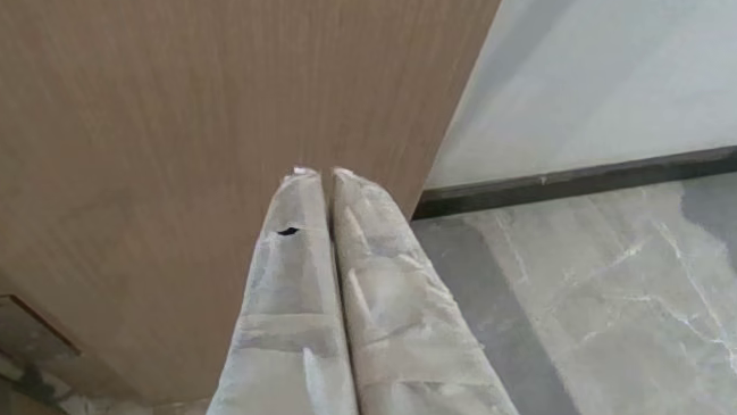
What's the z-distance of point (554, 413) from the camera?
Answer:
28.3 in
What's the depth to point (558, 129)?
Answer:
26.8 in
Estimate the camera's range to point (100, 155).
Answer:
9.1 in
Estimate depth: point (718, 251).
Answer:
31.6 in
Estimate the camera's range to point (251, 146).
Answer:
9.6 in
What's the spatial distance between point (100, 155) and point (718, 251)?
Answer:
28.4 in
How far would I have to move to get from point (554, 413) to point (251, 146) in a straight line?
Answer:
22.1 in
